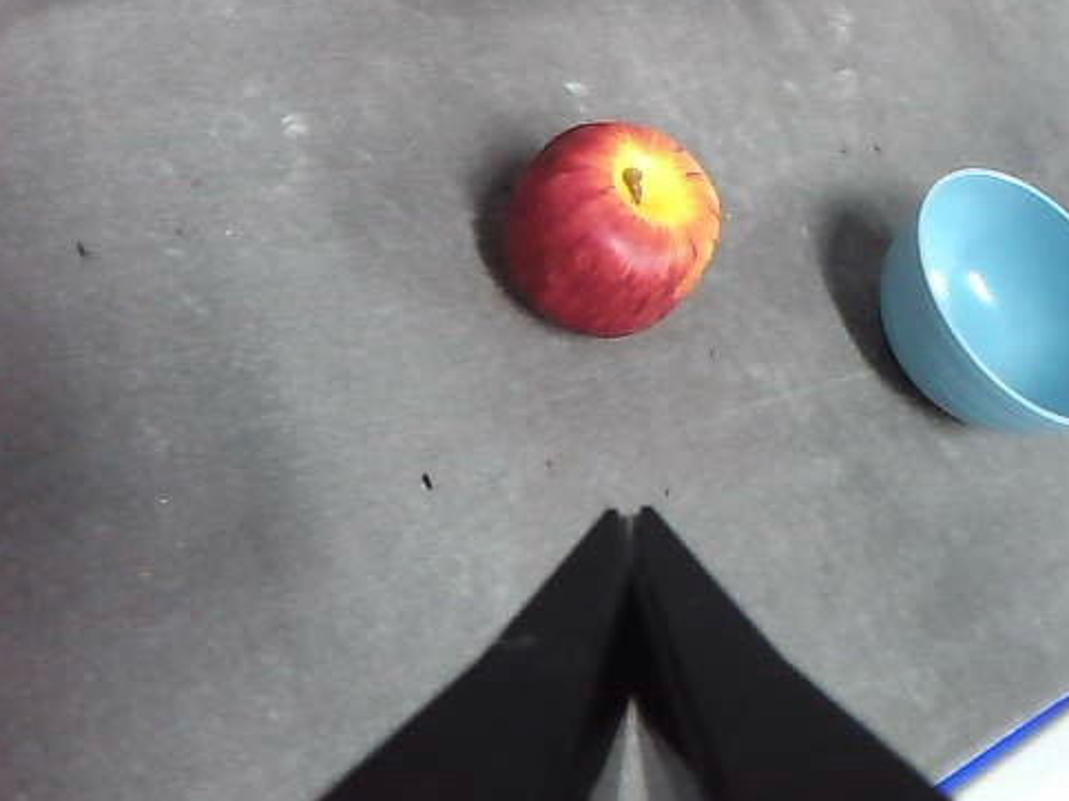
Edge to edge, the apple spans 3.1 inches.
